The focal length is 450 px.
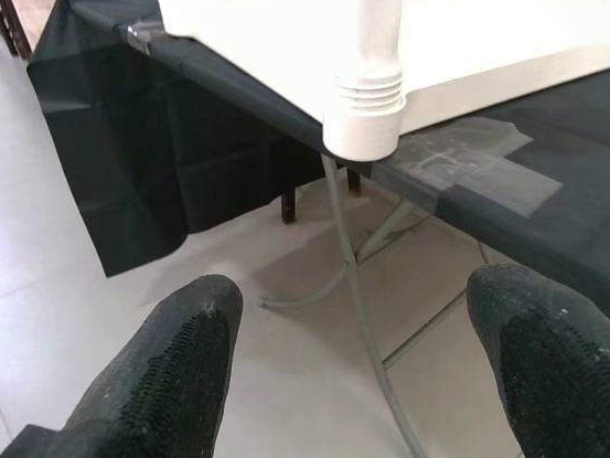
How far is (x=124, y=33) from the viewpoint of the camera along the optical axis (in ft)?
1.80

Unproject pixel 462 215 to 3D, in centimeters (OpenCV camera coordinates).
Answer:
(9.4, -0.8, 26.4)

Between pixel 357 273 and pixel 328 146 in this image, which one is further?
pixel 357 273

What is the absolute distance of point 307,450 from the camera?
803 millimetres

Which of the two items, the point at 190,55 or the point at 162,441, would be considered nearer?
the point at 162,441

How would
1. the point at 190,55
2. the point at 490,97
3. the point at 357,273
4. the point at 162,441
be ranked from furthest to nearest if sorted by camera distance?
the point at 357,273 → the point at 190,55 → the point at 490,97 → the point at 162,441

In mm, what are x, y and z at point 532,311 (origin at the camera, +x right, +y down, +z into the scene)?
(38, 14, 73)

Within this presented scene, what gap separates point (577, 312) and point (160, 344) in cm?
6.6

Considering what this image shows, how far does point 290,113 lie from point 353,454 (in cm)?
66.3

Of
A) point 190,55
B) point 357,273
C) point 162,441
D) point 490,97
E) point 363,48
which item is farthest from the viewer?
point 357,273

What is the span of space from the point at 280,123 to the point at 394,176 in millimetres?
121

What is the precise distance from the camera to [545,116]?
358 mm

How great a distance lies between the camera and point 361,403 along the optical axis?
86.3cm

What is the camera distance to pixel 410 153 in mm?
309

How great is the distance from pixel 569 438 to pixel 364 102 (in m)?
0.24

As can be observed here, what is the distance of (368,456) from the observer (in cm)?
79.1

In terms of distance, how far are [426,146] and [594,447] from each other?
27.7 centimetres

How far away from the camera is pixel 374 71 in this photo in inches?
10.56

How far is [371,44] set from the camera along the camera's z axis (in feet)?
0.86

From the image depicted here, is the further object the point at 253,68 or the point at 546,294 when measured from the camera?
the point at 253,68

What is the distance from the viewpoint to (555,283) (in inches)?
3.14

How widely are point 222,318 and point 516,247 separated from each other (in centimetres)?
20.7

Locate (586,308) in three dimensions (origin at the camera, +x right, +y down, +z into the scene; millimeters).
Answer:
(46, 13, 71)
